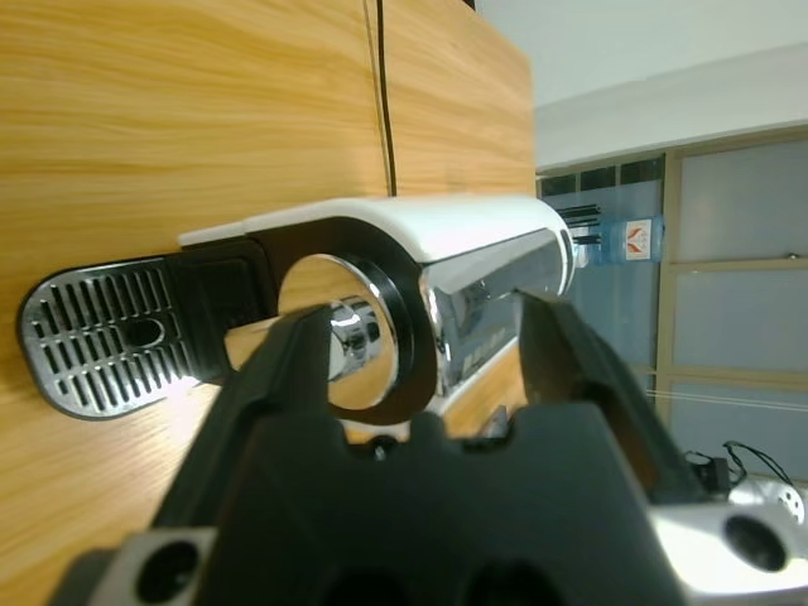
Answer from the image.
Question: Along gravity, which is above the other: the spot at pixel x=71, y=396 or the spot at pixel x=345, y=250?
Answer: spot at pixel x=345, y=250

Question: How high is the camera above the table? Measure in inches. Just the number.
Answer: 10.9

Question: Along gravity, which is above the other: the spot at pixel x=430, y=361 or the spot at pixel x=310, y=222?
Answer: spot at pixel x=430, y=361

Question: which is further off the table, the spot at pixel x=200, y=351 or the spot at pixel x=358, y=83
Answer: spot at pixel x=200, y=351

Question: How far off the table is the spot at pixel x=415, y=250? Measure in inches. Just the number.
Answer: 8.0

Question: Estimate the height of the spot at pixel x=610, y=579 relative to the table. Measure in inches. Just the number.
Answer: 10.8

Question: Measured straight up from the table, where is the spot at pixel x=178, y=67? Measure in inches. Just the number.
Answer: 0.0

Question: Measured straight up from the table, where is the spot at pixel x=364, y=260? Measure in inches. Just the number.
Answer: 7.1

